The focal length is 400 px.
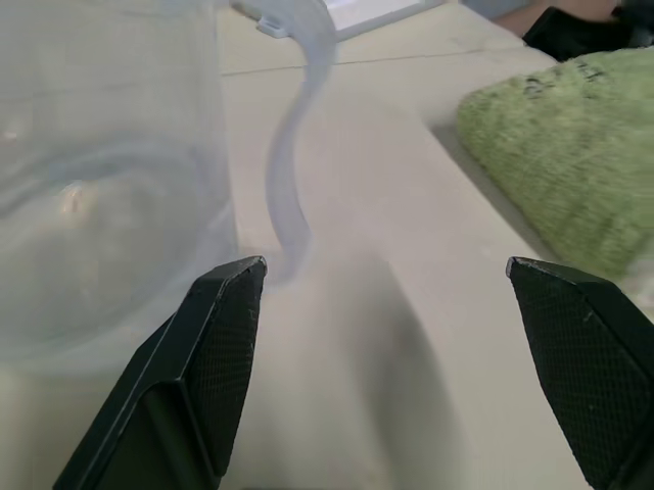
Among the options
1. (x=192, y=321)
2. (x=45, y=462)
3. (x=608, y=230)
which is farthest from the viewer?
(x=608, y=230)

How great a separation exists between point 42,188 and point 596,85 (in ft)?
0.837

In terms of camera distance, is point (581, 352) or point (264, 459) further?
point (264, 459)

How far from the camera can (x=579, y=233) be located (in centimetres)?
14.8

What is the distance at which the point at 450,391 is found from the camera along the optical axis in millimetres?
123

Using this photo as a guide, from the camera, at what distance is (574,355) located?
2.84 inches

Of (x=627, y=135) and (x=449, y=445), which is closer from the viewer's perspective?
(x=449, y=445)

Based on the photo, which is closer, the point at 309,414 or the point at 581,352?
the point at 581,352

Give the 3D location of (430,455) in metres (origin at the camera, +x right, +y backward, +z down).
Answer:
(0.030, -0.110, 0.058)

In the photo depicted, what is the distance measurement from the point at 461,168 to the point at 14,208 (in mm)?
198

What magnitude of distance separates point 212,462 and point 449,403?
0.259 ft

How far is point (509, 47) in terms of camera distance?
0.330m

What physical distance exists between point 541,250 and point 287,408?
0.125 m

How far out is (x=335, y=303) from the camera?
14.0 centimetres

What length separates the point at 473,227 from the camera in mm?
178

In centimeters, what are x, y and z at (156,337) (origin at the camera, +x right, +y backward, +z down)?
(-2.6, -6.3, 1.5)

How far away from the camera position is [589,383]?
68mm

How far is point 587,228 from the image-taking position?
14.7 centimetres

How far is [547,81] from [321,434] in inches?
7.96

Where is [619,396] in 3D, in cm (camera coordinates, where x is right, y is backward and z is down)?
(4.5, -6.1, 2.3)

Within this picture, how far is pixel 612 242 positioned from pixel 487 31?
0.940ft

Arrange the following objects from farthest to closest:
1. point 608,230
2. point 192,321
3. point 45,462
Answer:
point 608,230
point 45,462
point 192,321

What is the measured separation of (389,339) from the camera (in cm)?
13.3
